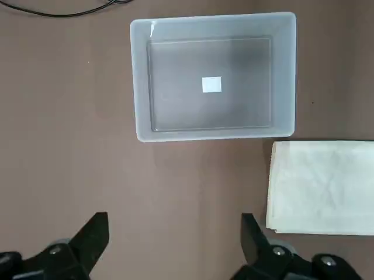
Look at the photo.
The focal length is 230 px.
How far left/right must the TCP travel to sit in line with the box at (141, 82) in cm? No need to be exact.

left by 10 cm

How far forward is the box at (141, 82), measured from the fingertips along where the gripper points in cm? No need to be exact.

35 cm

